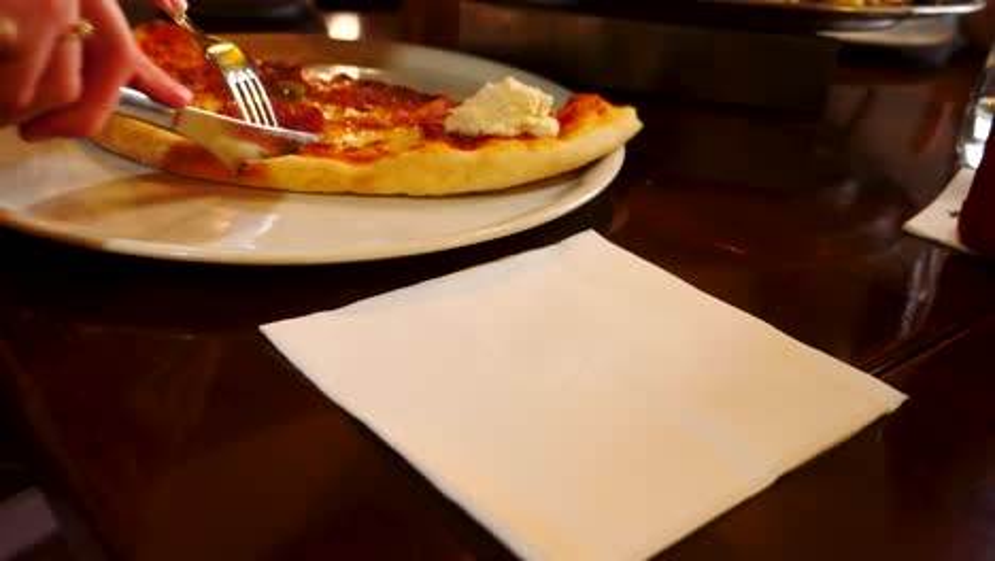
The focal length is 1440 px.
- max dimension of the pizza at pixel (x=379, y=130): 0.275m
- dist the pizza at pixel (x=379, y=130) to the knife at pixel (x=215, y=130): 0.121m
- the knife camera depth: 0.697m
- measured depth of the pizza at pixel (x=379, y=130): 0.794m
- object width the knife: 0.017m
